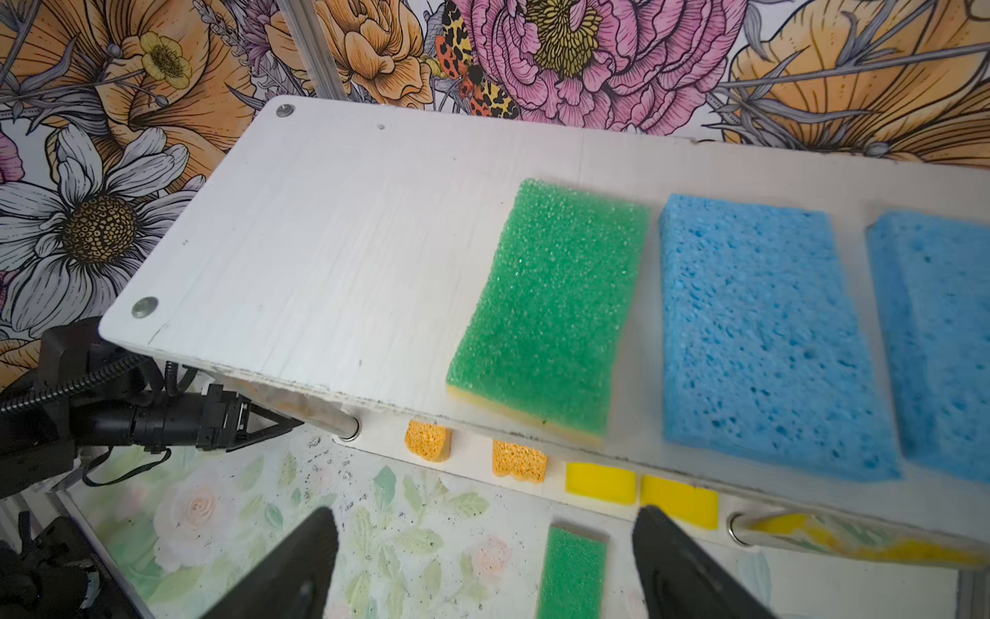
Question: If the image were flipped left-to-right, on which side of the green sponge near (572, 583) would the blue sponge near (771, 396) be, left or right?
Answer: left

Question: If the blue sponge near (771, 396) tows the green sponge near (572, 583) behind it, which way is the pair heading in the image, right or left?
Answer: right

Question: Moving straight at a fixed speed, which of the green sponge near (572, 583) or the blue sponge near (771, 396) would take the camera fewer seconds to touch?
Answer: the blue sponge

